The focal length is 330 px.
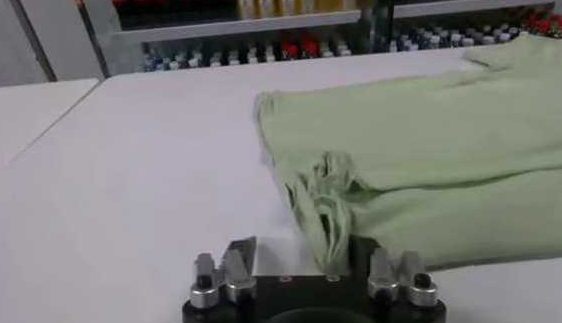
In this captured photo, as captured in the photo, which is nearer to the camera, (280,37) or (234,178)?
(234,178)

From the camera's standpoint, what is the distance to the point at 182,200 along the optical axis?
0.294 meters

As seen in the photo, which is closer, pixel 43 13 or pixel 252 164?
pixel 252 164

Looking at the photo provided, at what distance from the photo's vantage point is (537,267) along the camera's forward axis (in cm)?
21.5

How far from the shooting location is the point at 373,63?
21.12 inches

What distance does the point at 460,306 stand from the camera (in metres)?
0.197

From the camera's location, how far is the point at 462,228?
0.769 ft

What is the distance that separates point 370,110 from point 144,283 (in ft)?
1.004

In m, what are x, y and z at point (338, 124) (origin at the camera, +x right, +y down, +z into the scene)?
(0.066, -0.042, 0.380)

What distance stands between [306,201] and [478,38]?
1395 mm

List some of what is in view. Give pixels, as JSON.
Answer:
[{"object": "shirt", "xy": [327, 212]}]

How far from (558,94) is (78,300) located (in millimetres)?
542

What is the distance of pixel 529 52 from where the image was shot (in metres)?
0.527

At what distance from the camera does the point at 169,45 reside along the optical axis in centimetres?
144.1

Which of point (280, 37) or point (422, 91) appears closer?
point (422, 91)

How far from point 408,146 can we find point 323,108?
0.122 metres

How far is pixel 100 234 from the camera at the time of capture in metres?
0.265

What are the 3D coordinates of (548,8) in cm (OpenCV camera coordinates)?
(119.1, -68.0, 146.1)
